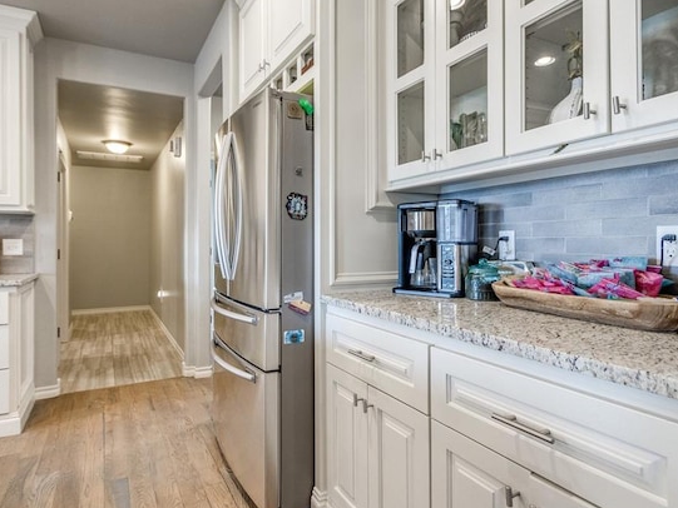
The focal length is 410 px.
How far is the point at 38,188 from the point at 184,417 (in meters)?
2.03

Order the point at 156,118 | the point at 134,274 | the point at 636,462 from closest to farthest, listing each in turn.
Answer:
the point at 636,462
the point at 156,118
the point at 134,274

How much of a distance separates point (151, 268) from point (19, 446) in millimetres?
4723

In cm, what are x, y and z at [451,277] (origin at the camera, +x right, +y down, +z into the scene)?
(42, 9, 158)

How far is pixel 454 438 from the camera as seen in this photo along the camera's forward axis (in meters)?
1.08

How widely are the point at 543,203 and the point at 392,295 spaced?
24.8 inches

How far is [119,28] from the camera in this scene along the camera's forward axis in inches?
113

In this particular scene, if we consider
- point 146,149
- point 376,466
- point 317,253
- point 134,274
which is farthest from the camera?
point 134,274

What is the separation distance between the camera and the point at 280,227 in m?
1.62

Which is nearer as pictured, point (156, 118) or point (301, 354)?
point (301, 354)

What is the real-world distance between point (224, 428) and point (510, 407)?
157cm

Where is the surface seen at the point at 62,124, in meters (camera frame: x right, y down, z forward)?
(-3.08, -1.44, 4.33)

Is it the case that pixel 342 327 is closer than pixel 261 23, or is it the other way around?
pixel 342 327

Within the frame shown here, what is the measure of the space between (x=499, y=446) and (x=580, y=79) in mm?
978

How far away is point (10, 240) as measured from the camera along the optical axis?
9.38ft

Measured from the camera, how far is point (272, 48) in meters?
2.03

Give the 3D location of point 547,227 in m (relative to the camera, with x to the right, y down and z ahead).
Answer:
(0.72, -0.10, 1.47)

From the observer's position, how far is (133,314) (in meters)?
6.48

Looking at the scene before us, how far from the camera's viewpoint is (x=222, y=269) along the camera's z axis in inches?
77.7

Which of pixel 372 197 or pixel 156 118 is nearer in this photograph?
pixel 372 197

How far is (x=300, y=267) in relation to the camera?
1.67 meters

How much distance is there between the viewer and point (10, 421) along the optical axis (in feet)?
8.02

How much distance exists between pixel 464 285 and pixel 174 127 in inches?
159
